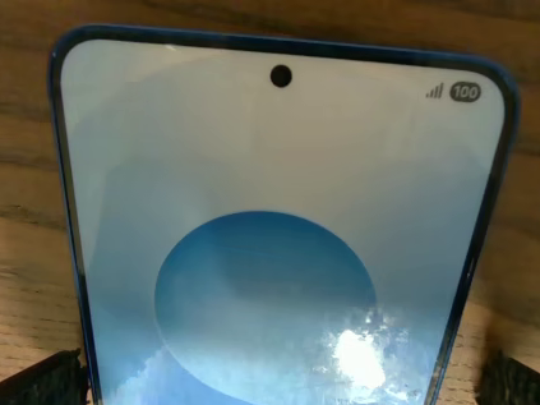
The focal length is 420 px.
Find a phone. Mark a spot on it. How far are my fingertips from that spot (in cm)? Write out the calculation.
Where the fingertips would meet: at (282, 377), depth ≈ 9.5 cm
Phone: at (281, 165), depth ≈ 7.2 cm
Forward = object depth - fingertip depth = 7.2 - 9.5 = -2.3 cm
Right of the fingertips ≈ 0.0 cm
Down from the fingertips ≈ -4.5 cm
Total distance = sqrt(forward^2 + right^2 + down^2) = sqrt((-2.3)^2 + 0.0^2 + (-4.5)^2) = 5.1 cm
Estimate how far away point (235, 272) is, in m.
0.081
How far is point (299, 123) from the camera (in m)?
0.069
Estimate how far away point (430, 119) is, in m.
0.068
